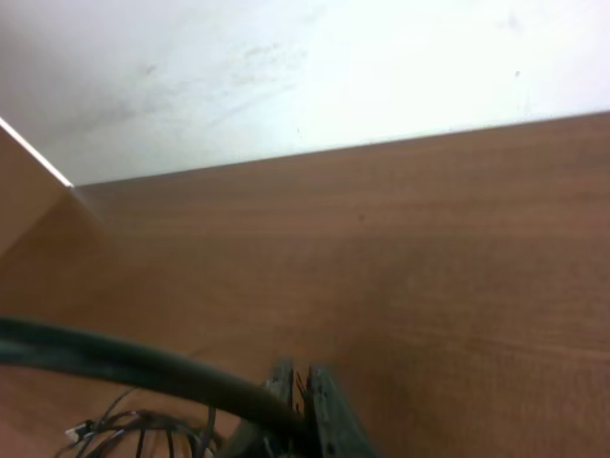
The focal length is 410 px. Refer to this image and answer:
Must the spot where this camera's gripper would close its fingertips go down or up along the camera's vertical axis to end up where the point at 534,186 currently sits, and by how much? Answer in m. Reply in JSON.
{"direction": "up", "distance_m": 0.070}

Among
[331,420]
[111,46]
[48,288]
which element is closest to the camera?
[331,420]

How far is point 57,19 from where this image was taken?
56.7 centimetres

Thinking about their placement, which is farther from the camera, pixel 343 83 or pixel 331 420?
pixel 343 83

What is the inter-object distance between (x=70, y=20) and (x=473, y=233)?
0.58m

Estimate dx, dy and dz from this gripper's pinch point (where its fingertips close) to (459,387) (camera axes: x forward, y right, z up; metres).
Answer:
(0.164, 0.097, -0.065)

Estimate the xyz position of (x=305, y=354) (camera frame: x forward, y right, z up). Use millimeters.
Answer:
(331, 1, -100)

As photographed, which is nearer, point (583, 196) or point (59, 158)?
point (583, 196)

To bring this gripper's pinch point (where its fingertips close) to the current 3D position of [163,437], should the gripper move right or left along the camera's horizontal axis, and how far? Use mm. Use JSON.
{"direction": "left", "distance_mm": 117}

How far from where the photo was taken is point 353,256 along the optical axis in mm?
384

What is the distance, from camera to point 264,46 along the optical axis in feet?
1.52

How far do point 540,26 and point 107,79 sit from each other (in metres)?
0.57

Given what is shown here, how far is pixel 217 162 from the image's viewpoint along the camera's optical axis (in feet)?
2.17

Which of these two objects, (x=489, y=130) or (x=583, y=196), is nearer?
(x=583, y=196)

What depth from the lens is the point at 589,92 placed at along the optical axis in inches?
14.05

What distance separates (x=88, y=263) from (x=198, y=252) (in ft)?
0.79

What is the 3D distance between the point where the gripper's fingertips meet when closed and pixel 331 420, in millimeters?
31

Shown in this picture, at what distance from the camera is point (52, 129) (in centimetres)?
80.3

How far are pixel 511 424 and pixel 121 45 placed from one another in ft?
1.98

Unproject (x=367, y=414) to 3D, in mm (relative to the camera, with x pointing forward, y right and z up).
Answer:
(275, 42, -123)

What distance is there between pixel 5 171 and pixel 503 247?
96.8 cm

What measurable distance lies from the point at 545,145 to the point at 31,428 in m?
0.58

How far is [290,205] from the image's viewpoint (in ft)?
1.61

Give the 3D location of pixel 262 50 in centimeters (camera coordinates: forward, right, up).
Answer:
(46.9, -4.8, 20.3)

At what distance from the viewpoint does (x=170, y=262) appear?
524 mm

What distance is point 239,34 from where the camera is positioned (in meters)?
0.47

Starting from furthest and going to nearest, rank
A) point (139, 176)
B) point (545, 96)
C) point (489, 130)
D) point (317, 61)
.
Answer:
point (139, 176) → point (317, 61) → point (489, 130) → point (545, 96)
